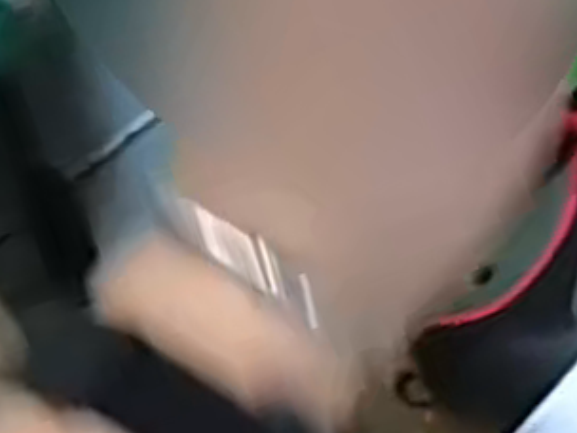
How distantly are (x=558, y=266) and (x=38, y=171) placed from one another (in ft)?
0.581

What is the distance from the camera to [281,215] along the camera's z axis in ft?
0.929

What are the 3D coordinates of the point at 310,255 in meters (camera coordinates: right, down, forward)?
(0.004, 0.008, 0.284)

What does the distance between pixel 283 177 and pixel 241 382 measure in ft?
0.136

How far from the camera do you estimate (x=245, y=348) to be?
28.2 centimetres

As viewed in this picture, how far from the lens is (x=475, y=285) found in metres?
0.505

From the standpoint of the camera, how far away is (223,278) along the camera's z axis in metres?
0.291

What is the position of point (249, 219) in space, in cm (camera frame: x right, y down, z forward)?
(-0.8, 0.1, 28.3)

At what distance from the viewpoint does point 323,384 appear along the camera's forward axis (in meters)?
0.286

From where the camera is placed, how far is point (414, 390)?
0.519 meters

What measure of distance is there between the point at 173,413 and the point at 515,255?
0.256 m

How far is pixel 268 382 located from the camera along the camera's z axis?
0.923 feet

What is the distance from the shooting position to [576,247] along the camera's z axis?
1.597ft

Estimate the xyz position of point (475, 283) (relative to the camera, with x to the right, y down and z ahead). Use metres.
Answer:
(0.067, 0.024, 0.505)

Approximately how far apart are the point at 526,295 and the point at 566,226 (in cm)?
3.3

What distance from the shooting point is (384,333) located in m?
0.290
